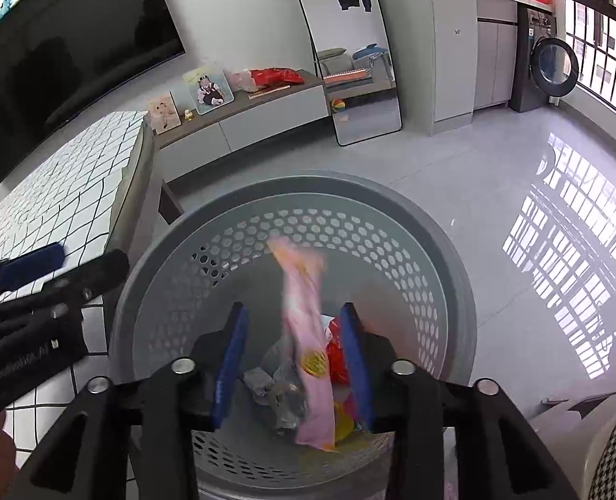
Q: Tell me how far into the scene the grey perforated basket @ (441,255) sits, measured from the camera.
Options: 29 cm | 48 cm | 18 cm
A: 18 cm
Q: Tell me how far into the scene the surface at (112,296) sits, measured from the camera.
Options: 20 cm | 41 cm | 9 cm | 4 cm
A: 20 cm
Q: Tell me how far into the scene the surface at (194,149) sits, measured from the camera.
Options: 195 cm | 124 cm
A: 124 cm
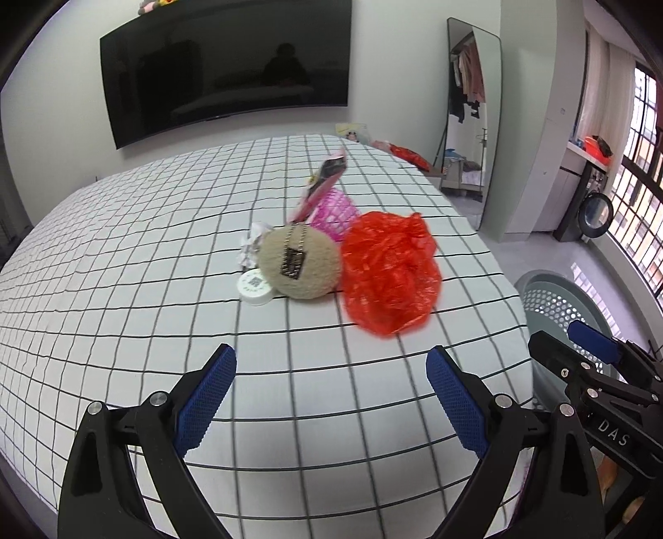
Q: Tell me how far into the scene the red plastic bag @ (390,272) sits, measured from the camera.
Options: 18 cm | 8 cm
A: 18 cm
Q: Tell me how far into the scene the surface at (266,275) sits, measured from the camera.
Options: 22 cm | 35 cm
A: 22 cm
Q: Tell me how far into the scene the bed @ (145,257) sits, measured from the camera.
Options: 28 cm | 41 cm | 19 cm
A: 28 cm
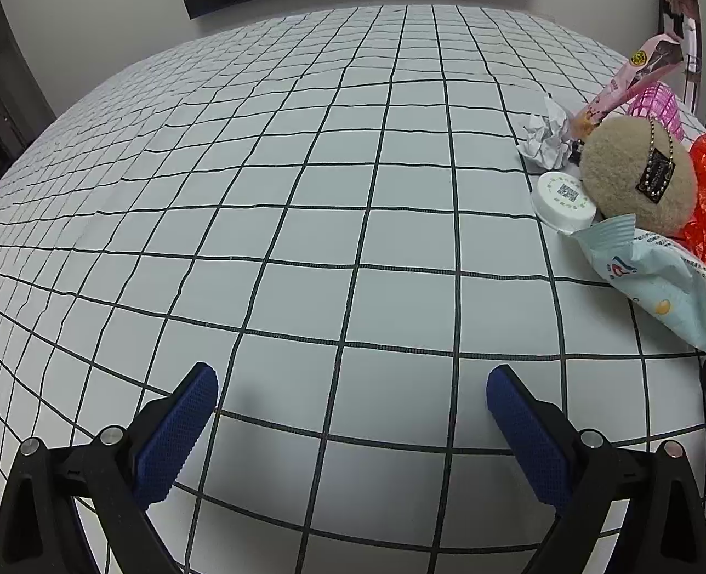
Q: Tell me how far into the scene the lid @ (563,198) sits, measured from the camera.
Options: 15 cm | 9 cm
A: 15 cm
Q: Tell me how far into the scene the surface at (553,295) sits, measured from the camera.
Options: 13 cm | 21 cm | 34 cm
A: 13 cm
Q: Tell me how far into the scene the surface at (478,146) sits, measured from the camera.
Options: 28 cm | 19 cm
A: 19 cm
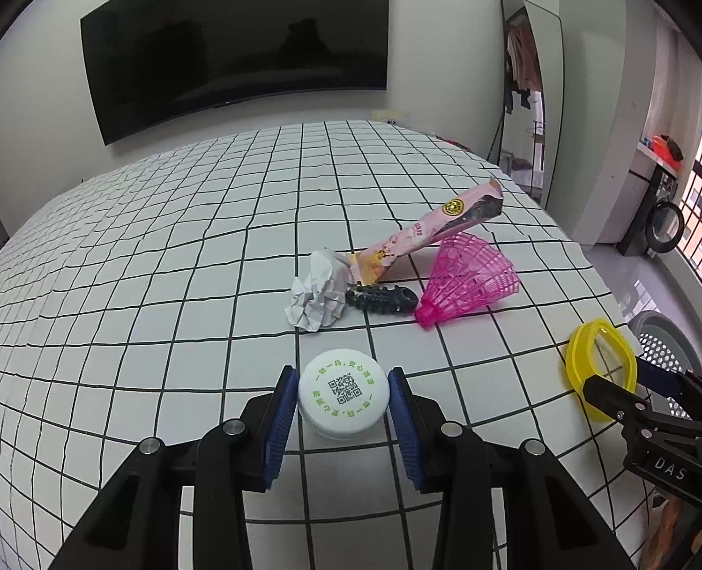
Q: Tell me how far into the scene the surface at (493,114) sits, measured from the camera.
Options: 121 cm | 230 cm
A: 121 cm
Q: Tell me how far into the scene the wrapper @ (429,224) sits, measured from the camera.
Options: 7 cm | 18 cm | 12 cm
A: 18 cm
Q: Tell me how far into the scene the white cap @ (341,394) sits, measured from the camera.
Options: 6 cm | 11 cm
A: 11 cm
